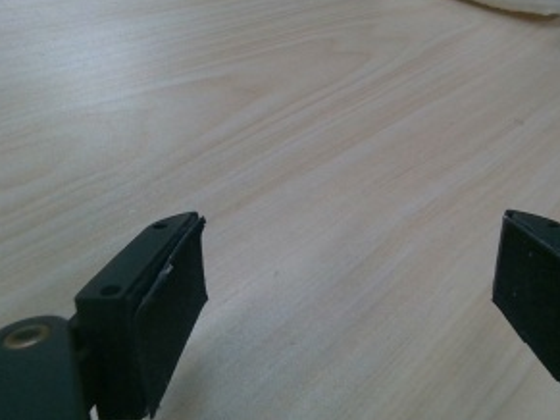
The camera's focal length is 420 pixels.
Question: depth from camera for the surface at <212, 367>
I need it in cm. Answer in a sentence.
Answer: Measured from the camera, the surface at <212, 367> is 12.7 centimetres away.

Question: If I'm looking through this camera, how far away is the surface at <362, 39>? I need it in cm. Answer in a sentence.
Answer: Relative to the camera, the surface at <362, 39> sits at a depth of 25.2 centimetres.

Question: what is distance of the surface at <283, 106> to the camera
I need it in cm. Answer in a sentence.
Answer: The distance between the lens and the surface at <283, 106> is 20.3 centimetres.

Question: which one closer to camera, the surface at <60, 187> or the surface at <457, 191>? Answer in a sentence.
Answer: Measured from the camera, the closer of the surface at <60, 187> and the surface at <457, 191> is the surface at <60, 187>.

